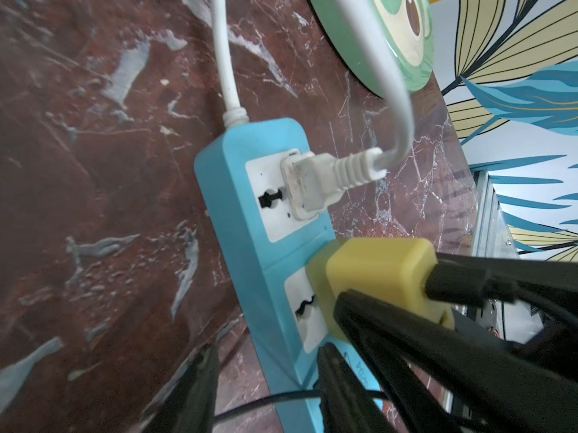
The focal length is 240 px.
Relative to the camera, the spot at pixel x=322, y=119 sits at a depth of 0.184 meters.
The range from the camera to the spot at pixel x=357, y=180 is 0.094 meters.
The distance from the camera to the spot at pixel x=216, y=258 is 0.117 meters.
The spot at pixel x=67, y=407 sits 0.076 meters from the camera.
The image puts the spot at pixel x=220, y=36 at a depth of 0.118 meters.
Ranking the spot at pixel x=475, y=16 and the spot at pixel x=526, y=215 by depth, the farther comes out as the spot at pixel x=526, y=215.
